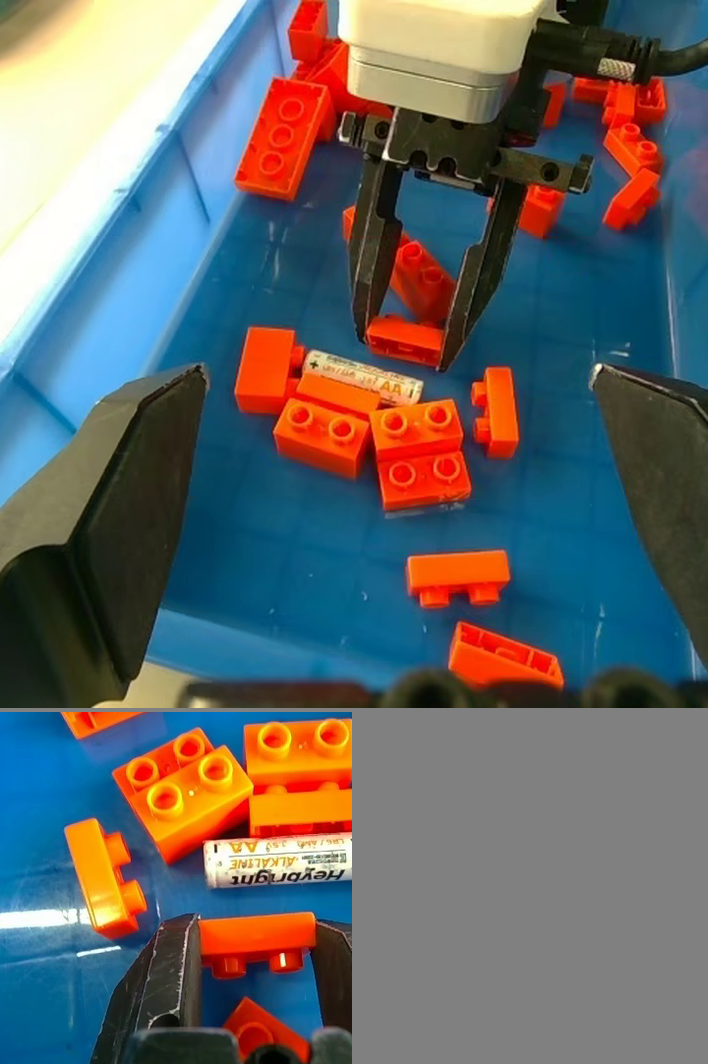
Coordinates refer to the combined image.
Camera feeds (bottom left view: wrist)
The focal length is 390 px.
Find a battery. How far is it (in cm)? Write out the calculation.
Position in the image: (289, 860)
Opposite edges: (287, 837), (291, 883)
Apparent span = √((291 − 287)² + (883 − 837)²) = 46 px
True span ≈ 1.2 cm
Depth = focal length × true span / apparent span = 390 × 1.2 / 46 = 10.2 cm
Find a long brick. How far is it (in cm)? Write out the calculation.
Position in the image: (306, 809)
Opposite edges: (303, 792), (306, 833)
Apparent span = √((306 − 303)² + (833 − 792)²) = 41 px
True span ≈ 1.1 cm
Depth = focal length × true span / apparent span = 390 × 1.1 / 41 = 10.5 cm
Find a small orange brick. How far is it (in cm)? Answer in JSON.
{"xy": [258, 939], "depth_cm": 10.0}
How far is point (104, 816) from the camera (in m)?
0.120
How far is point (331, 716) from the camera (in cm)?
12.9
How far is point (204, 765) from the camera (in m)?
0.101
